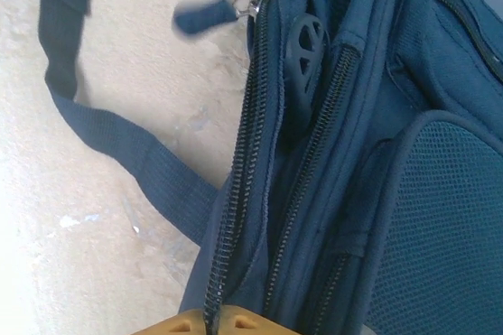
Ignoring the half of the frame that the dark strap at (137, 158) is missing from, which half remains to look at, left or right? Left
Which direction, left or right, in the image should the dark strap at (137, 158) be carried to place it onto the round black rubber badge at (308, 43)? Right
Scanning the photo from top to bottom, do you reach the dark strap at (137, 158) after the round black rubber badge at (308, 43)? Yes
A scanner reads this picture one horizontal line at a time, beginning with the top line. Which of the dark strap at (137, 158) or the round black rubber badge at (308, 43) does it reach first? The round black rubber badge
